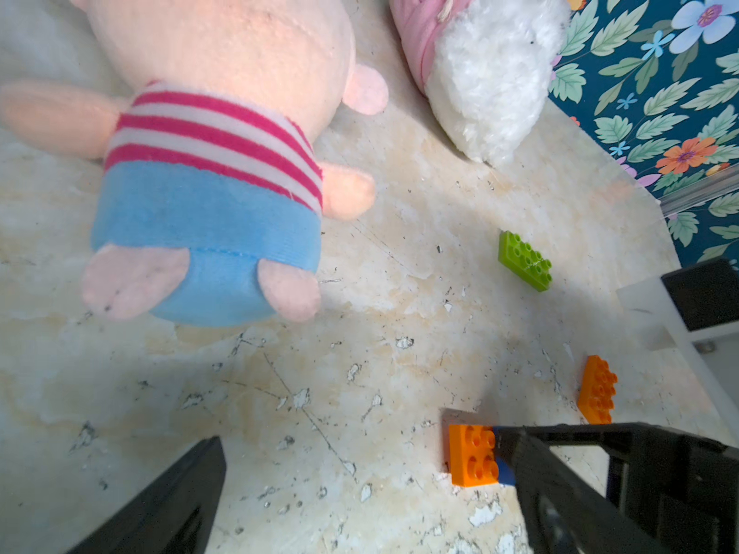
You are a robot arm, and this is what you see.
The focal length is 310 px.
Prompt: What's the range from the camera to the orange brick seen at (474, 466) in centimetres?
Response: Maybe 18.6cm.

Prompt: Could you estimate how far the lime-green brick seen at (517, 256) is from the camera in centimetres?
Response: Maybe 29.0cm.

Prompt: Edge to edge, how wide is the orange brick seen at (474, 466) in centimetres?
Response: About 2.9cm, judging by the image.

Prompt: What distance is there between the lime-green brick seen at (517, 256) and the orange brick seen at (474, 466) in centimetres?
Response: Looks like 17.9cm.

